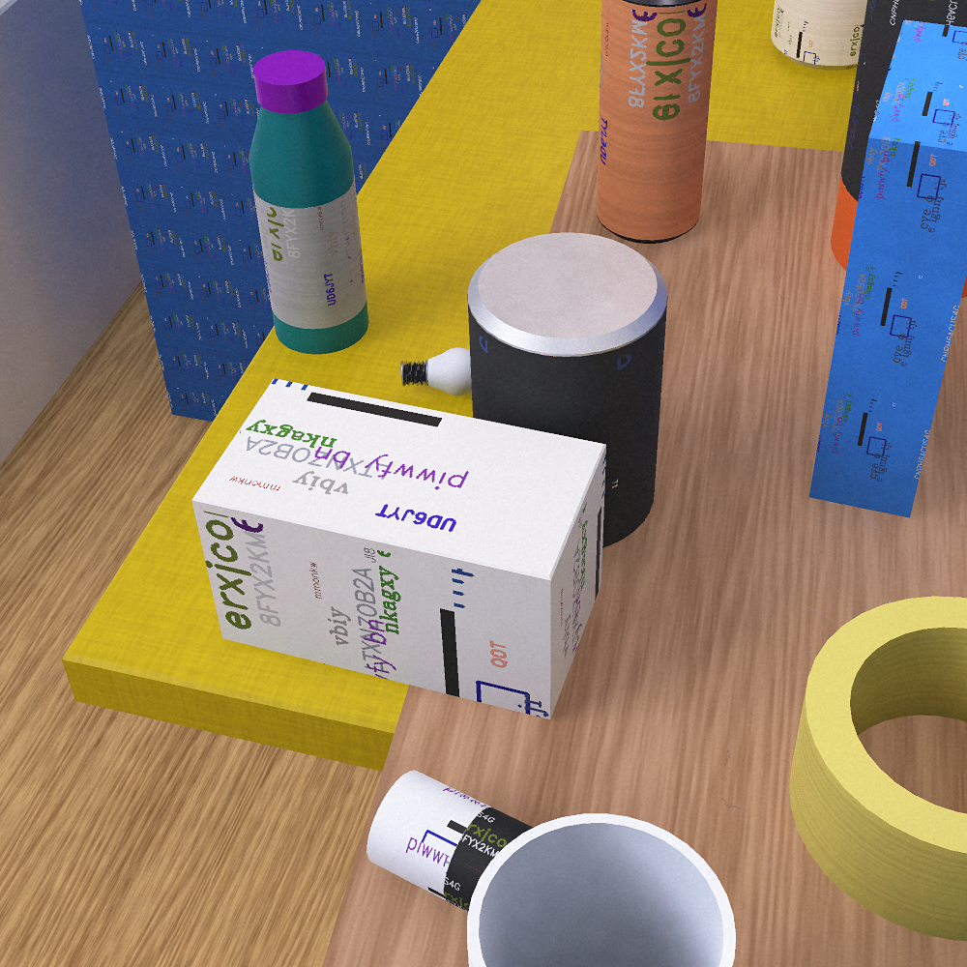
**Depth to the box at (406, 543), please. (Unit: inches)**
around 20.1 inches

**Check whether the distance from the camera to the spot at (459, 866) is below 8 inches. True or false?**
false

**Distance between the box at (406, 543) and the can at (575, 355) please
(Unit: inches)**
around 3.6 inches

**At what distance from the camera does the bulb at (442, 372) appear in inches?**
around 26.4 inches

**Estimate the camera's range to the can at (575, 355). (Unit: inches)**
around 21.0 inches

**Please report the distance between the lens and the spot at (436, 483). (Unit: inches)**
around 21.0 inches

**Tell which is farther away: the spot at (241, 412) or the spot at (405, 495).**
the spot at (241, 412)

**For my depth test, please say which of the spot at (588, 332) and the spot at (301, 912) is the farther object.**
the spot at (301, 912)

